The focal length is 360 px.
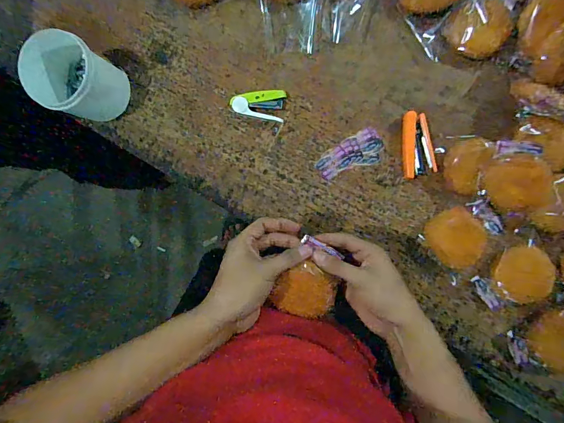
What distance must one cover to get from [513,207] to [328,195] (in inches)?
10.09

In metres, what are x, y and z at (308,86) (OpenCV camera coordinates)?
(0.042, -0.203, 0.589)

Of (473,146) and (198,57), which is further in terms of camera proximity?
(198,57)

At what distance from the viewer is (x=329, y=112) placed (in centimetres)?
58.4

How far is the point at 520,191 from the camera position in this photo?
52.7cm

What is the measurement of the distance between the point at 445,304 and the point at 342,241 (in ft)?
0.791

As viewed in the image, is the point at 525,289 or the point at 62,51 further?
the point at 525,289

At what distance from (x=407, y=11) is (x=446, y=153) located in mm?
222

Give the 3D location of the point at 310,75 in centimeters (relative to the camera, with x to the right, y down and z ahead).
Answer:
(4.4, -21.8, 58.7)

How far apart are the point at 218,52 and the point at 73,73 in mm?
225

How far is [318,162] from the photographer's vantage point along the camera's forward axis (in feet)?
1.913

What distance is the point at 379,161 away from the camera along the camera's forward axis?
1.895 ft

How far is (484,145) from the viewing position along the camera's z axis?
53.5cm

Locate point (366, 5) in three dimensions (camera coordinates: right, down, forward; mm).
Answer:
(127, -313, 561)

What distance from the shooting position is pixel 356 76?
22.86 inches

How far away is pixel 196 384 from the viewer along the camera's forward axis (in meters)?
0.366

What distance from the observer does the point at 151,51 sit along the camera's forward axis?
60.0 cm

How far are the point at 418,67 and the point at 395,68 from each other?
0.033m

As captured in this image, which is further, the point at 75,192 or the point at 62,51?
the point at 75,192

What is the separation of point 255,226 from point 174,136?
10.65 inches

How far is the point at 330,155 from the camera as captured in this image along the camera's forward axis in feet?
1.908
